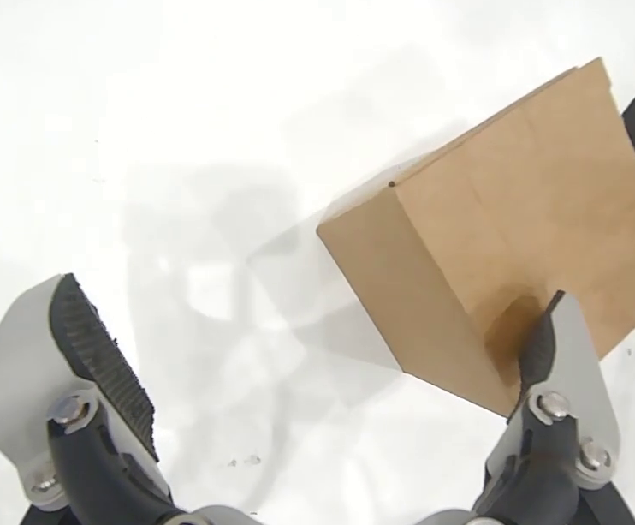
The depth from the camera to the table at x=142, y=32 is 17.0 cm.
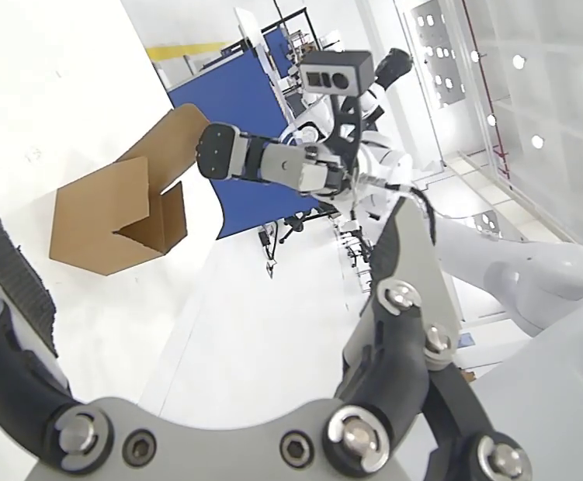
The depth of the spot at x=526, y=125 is 621.2 cm.
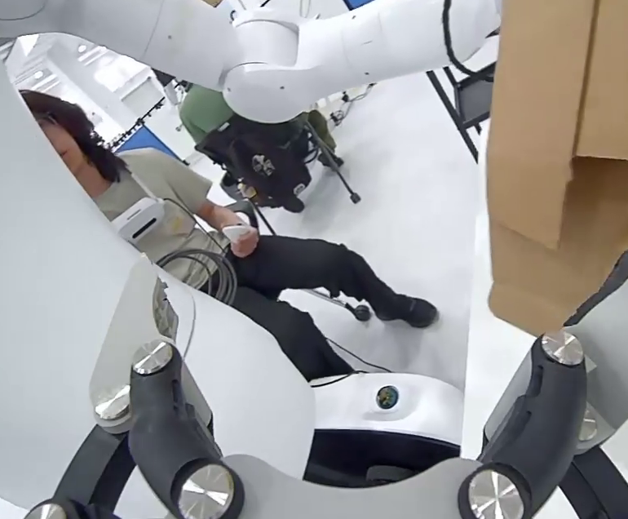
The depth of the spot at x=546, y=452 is 6.6 cm.
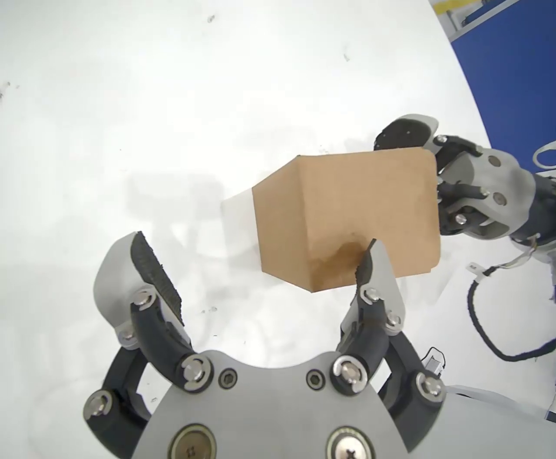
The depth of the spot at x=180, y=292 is 16.6 cm.
